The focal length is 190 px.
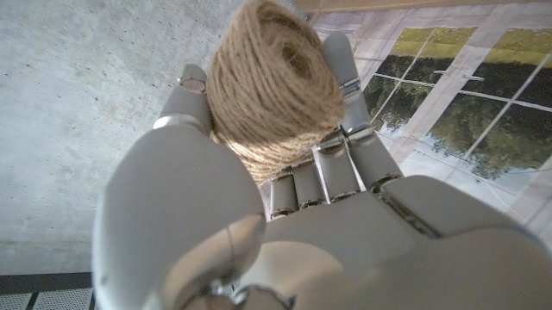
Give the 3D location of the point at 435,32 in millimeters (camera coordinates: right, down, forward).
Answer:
(381, -273, 445)

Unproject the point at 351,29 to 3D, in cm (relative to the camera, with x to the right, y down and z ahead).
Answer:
(26.7, -40.2, 64.3)

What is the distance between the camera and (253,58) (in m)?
0.077

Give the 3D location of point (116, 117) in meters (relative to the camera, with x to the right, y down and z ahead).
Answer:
(-0.599, -0.151, 0.741)

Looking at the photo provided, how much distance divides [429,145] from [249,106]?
445mm

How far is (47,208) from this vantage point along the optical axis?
76.9 cm

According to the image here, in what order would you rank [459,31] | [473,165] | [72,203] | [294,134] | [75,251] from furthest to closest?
[75,251], [72,203], [459,31], [473,165], [294,134]

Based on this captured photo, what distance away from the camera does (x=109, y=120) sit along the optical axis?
0.734 meters

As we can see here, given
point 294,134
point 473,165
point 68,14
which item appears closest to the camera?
point 294,134

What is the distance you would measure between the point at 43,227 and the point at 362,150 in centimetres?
123.7

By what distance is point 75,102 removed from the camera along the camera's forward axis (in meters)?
0.664

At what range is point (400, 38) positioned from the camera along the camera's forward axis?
50.5cm

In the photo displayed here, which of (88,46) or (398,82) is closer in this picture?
(398,82)

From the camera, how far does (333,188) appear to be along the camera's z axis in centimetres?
11.0

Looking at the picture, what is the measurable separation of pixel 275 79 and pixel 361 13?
75.5cm

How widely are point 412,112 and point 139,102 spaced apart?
2.956 ft

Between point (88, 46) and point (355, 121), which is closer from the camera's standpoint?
point (355, 121)

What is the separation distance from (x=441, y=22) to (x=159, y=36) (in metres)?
0.840

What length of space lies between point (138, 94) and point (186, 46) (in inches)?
9.94

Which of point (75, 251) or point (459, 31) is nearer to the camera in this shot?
point (459, 31)

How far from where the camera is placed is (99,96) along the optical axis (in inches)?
27.06

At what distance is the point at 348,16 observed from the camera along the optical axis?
0.674 m

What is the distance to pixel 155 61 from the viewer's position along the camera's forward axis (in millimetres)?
718
